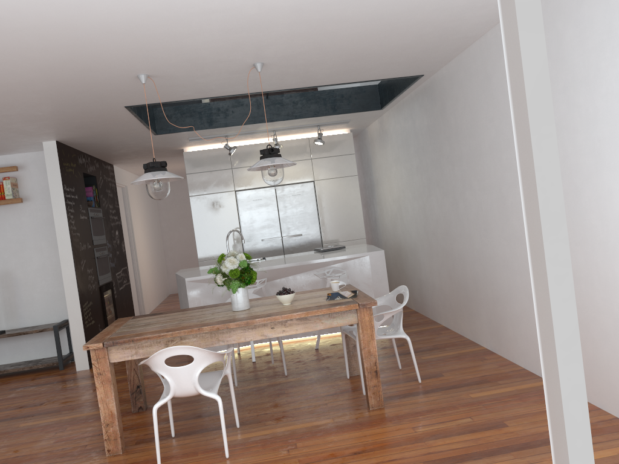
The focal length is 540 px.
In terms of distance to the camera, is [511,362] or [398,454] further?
[511,362]

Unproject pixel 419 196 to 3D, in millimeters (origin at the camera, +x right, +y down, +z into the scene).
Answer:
(1212, -391, 5920)

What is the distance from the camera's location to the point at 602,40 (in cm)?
273

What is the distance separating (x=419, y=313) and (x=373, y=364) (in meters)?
2.98

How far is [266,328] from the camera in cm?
353

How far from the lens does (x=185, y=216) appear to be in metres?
11.9

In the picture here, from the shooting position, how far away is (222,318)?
3684mm

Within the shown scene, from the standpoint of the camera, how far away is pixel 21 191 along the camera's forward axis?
6.25 m

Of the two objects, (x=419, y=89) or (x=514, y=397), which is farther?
(x=419, y=89)

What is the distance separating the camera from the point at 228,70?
13.2 ft

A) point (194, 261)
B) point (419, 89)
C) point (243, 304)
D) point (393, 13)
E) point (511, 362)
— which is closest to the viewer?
point (393, 13)

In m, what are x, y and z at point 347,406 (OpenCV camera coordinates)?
(0.26, 1.22, 3.74)

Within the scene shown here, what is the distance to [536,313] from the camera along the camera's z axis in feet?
5.98

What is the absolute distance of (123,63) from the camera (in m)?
3.53

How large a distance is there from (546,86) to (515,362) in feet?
9.80

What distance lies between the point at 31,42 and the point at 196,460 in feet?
8.42

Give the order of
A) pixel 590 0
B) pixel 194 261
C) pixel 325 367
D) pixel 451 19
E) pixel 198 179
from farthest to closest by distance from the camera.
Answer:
1. pixel 194 261
2. pixel 198 179
3. pixel 325 367
4. pixel 451 19
5. pixel 590 0

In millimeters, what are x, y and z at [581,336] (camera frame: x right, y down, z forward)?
(1653, 638, 3261)

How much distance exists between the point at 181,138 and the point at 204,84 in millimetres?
2479

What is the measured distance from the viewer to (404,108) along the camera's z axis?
603 cm

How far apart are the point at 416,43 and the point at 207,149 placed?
13.6 ft

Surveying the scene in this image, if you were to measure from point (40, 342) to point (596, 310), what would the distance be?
5.86m

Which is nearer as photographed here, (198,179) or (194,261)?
(198,179)
